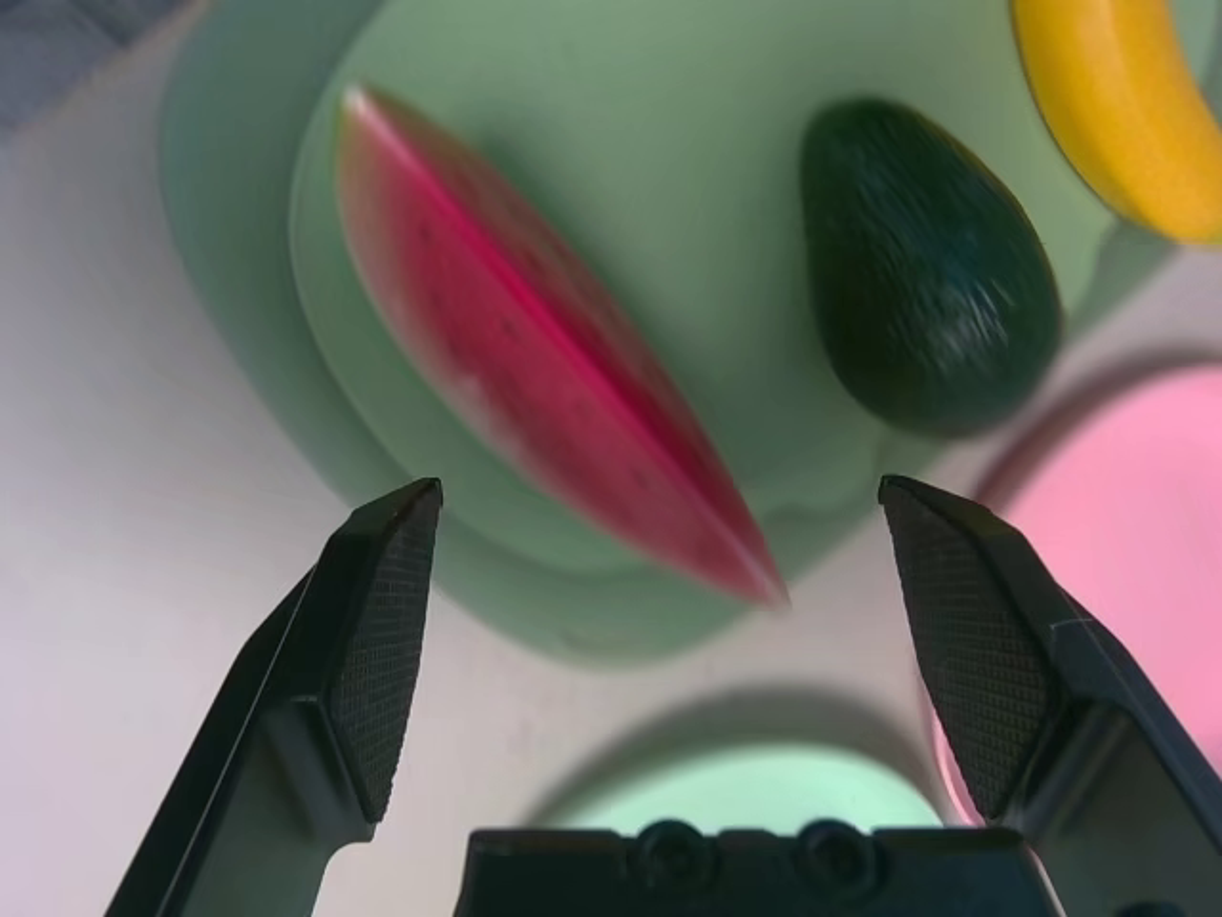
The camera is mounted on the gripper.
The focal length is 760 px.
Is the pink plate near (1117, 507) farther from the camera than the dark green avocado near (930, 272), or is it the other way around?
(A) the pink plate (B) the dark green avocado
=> (A)
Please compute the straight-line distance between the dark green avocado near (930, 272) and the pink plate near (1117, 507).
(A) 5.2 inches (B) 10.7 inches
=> (A)
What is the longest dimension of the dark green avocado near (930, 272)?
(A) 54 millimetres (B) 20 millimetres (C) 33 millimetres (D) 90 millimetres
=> (D)
